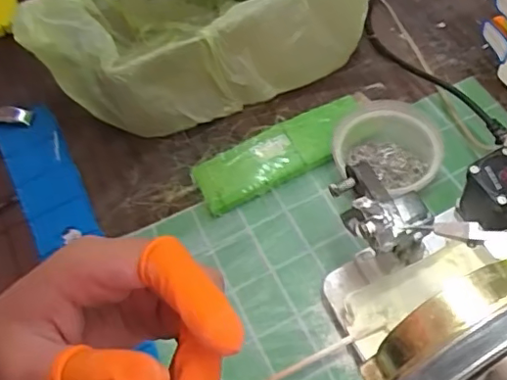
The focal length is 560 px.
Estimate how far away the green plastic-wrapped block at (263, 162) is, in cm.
55.9
